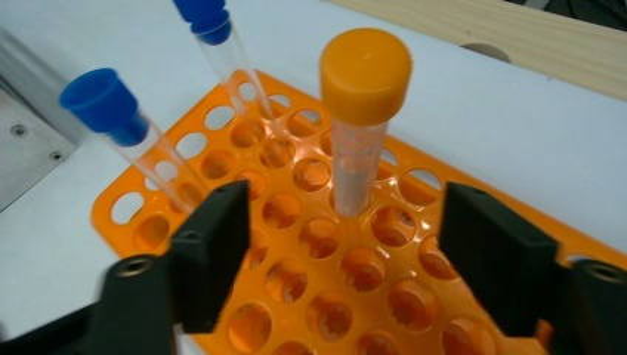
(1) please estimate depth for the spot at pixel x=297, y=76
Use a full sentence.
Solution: The depth of the spot at pixel x=297, y=76 is 10.0in.
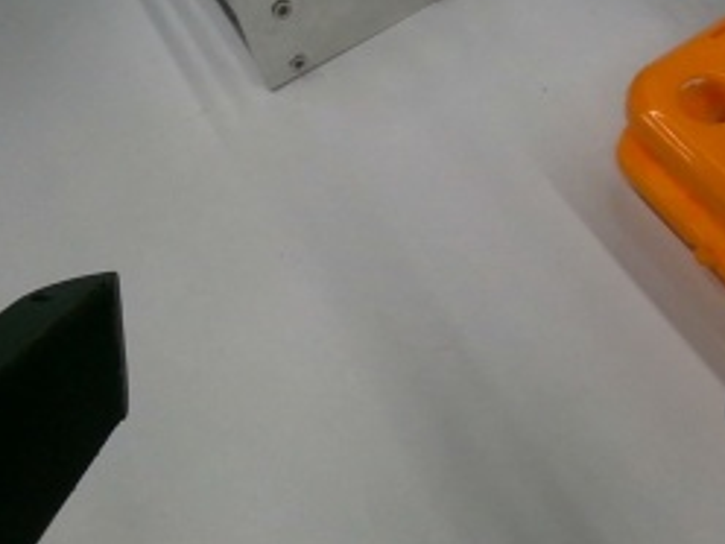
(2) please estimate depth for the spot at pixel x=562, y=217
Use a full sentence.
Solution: The depth of the spot at pixel x=562, y=217 is 9.2in.
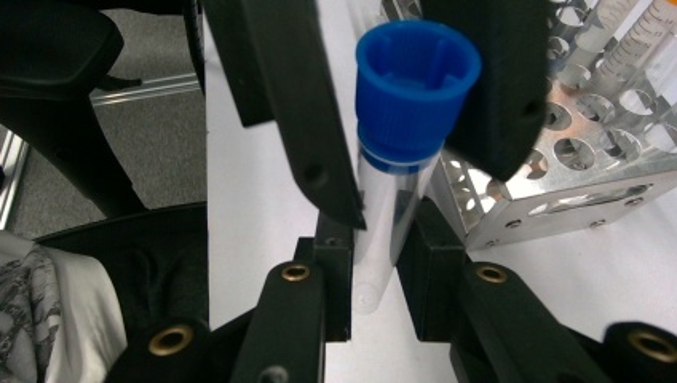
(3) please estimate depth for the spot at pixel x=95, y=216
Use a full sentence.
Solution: The depth of the spot at pixel x=95, y=216 is 38.7in.
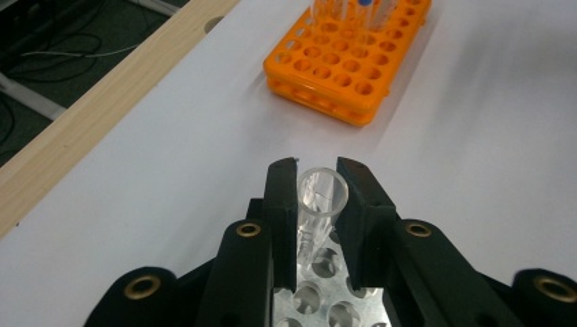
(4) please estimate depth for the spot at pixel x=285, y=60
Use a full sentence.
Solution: The depth of the spot at pixel x=285, y=60 is 12.4in.
